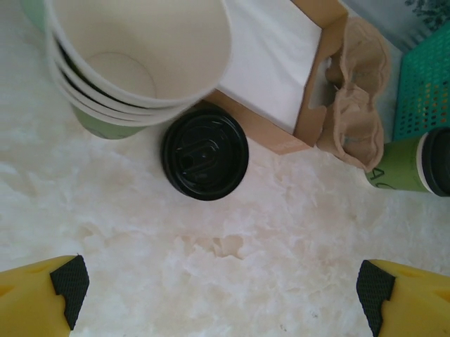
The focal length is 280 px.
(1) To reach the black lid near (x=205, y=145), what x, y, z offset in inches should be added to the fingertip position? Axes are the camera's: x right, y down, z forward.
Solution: (-0.6, -2.4, 7.5)
